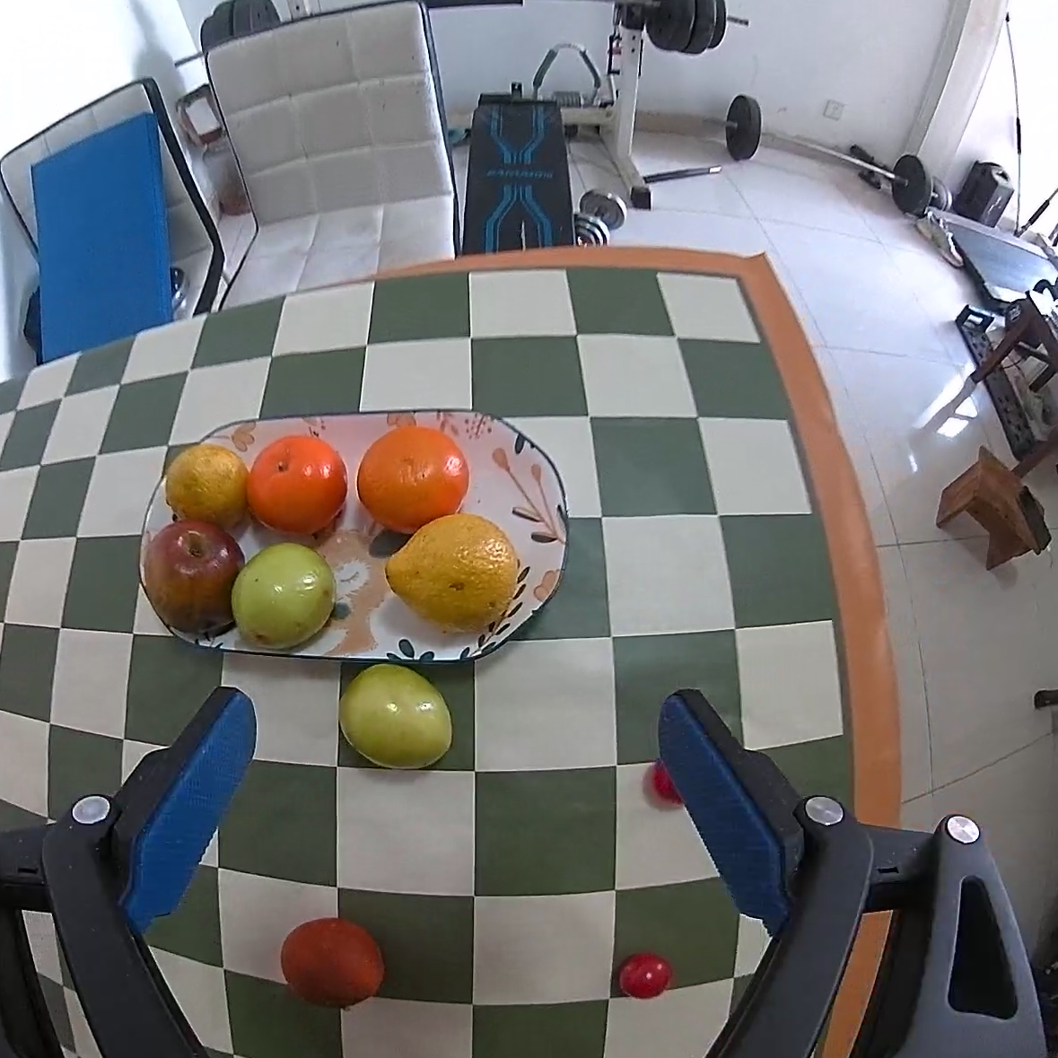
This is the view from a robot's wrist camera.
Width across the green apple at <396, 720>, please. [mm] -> roughly 59mm
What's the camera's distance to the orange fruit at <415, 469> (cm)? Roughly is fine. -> roughly 30cm
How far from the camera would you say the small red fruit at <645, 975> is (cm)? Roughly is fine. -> roughly 22cm
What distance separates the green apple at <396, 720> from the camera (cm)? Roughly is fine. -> roughly 26cm
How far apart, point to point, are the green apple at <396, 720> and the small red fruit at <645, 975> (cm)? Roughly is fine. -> roughly 20cm
